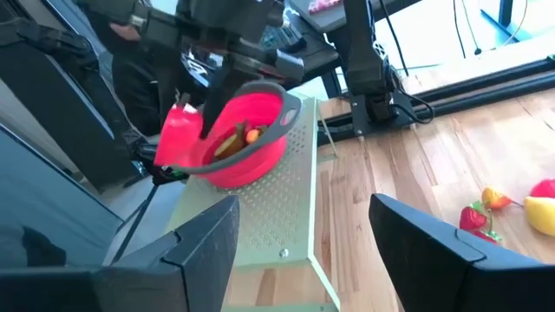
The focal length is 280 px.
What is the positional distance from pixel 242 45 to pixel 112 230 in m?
2.394

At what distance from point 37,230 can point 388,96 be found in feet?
6.688

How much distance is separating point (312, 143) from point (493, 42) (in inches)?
91.00

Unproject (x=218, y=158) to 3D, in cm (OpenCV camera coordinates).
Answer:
(-10.3, 0.4, 44.5)

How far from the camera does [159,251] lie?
0.205ft

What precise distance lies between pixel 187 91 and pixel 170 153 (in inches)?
14.89

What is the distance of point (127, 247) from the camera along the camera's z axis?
2066 millimetres

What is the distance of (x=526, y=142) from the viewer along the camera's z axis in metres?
0.457

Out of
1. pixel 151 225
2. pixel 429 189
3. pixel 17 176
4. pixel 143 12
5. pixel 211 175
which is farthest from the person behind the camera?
pixel 151 225

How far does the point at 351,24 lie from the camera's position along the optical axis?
0.497 metres

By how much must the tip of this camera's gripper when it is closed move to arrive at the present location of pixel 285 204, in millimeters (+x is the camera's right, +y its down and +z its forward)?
(-7, 44, 253)

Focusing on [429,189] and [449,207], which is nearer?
[449,207]

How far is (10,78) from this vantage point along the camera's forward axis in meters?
2.267

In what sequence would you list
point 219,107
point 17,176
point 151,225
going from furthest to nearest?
point 151,225 → point 17,176 → point 219,107

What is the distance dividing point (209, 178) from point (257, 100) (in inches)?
6.34

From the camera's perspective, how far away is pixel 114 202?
2661mm

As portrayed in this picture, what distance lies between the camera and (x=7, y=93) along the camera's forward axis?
2377 mm

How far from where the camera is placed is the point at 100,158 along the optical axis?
8.920 feet

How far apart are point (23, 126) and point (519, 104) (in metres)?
3.495

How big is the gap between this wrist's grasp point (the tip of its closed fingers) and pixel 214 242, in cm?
4.5

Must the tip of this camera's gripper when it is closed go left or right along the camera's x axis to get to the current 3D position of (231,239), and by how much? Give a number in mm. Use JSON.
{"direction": "left", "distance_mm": 27}

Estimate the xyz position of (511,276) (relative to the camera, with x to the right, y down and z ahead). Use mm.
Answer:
(40, 21, 49)

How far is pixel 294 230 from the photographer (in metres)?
0.328

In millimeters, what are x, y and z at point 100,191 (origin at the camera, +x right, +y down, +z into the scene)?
(-1914, 369, 2917)

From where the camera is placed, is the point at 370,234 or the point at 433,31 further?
the point at 433,31

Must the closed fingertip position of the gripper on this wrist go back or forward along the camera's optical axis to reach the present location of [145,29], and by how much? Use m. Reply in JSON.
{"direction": "forward", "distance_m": 0.097}
